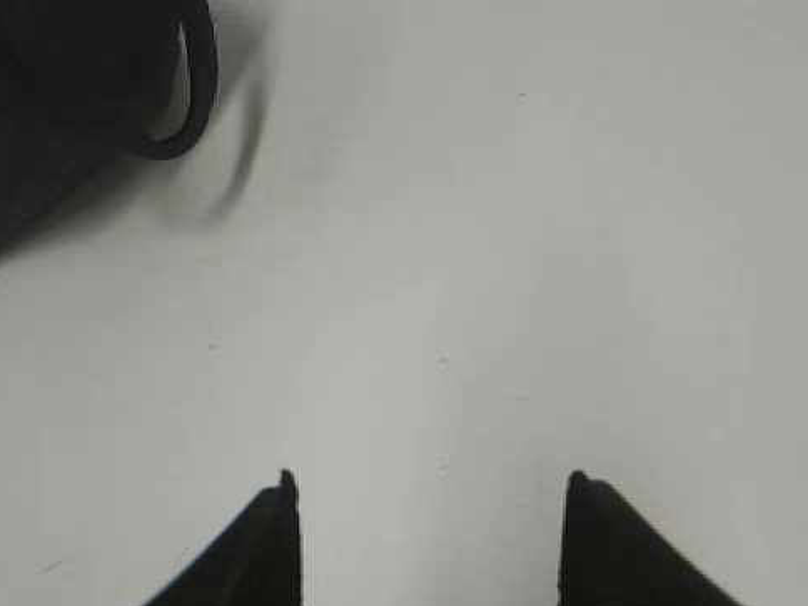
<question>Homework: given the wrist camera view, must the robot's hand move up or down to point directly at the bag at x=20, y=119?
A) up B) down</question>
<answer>A)</answer>
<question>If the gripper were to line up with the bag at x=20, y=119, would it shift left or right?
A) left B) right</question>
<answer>A)</answer>
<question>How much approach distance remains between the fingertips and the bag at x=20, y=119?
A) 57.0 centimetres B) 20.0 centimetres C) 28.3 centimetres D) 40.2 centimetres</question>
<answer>C)</answer>
